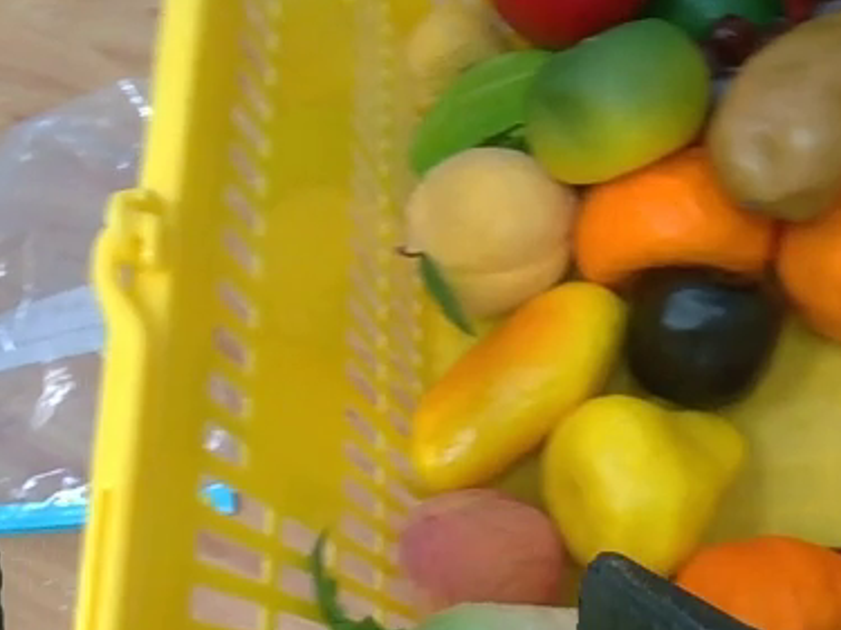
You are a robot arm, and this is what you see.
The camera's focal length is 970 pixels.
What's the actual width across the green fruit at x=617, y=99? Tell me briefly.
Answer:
Around 0.073m, I'd say.
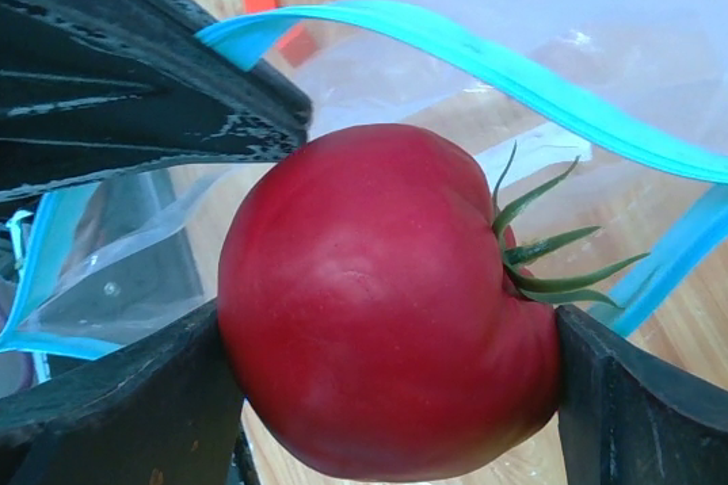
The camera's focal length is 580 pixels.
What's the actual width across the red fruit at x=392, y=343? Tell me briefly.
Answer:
Around 0.073m, I'd say.
